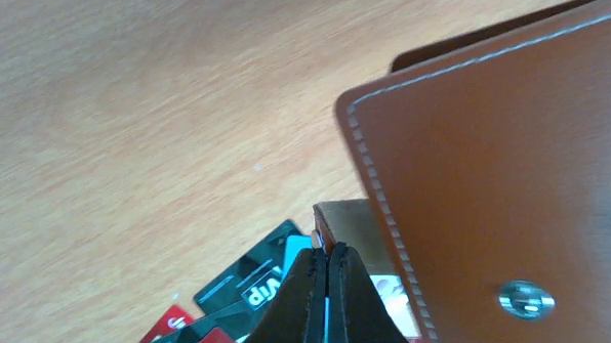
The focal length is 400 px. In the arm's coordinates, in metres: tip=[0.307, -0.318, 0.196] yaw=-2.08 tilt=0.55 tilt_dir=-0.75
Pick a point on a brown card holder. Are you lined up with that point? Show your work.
Brown card holder: pixel (504, 151)
Spot straight below the gripper: (327, 270)
Error right in the image ≈ 0.029 m
Error up in the image ≈ 0.029 m
Image right, in the arm's axes = (cos(yaw), sin(yaw)) = (cos(-2.08), sin(-2.08)) = (-0.487, -0.873)
Image up, in the arm's axes = (-sin(yaw), cos(yaw)) = (0.873, -0.487)
Move = error right × image right + error up × image up = 0.029 × (-0.487, -0.873) + 0.029 × (0.873, -0.487) = (0.011, -0.039) m
Goal = tip + move = (0.307, -0.318) + (0.011, -0.039) = (0.318, -0.357) m
Length of the move = √(0.011² + (-0.039)²) = 0.041 m
Lined up (within 0.02 m)? 0.041 ≥ 0.02, so no
